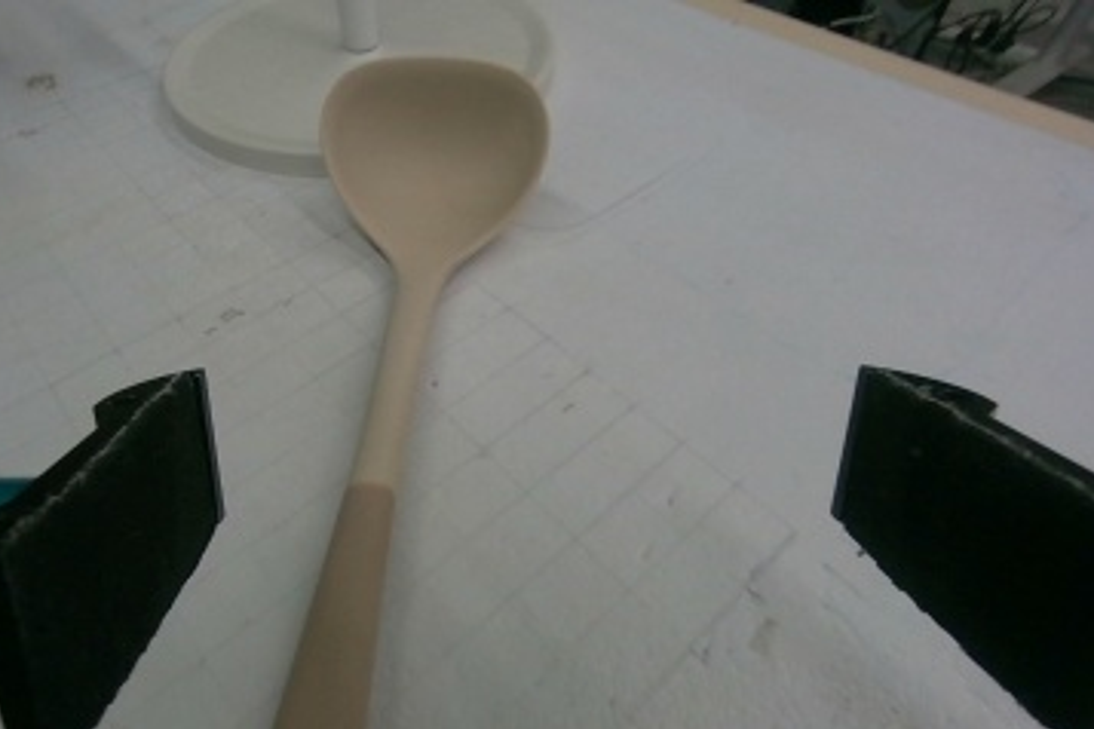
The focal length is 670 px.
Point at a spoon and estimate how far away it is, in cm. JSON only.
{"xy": [433, 120], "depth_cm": 26.7}
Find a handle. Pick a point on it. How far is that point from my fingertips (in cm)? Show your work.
Where the fingertips would meet: at (505, 405), depth ~ 11.2 cm
Handle: at (329, 684), depth ~ 15.7 cm
Forward = object depth - fingertip depth = 15.7 - 11.2 = 4.5 cm
Right of the fingertips ~ -3.8 cm
Down from the fingertips ~ 6.9 cm
Straight-line distance = sqrt(forward**2 + right**2 + down**2) = sqrt(4.5**2 + (-3.8)**2 + 6.9**2) = 9.1 cm
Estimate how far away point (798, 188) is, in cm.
28.4
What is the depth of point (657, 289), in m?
0.248
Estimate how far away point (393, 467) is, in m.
0.198
